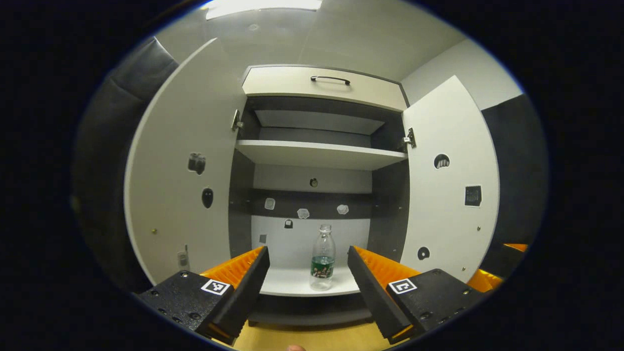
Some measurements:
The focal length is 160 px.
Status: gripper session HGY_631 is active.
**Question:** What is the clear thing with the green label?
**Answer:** It is a bottle.

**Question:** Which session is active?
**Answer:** The active session is HGY_631.

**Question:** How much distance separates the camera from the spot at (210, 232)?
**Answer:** 9.3 inches

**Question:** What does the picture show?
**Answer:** A gripper with black and orange fingers faces an open white cabinet with a clear bottle inside, seen through a wide-angle lens.

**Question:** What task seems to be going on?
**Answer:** The gripper seems to be either picking up an item from a shelf or placing it there.

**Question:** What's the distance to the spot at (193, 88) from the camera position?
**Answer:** 5.8 inches

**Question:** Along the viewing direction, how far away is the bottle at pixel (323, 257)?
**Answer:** 13.9 inches

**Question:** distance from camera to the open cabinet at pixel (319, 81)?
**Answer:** 15.1 inches

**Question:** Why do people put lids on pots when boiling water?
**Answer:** A lid traps heat, so the water boils faster.

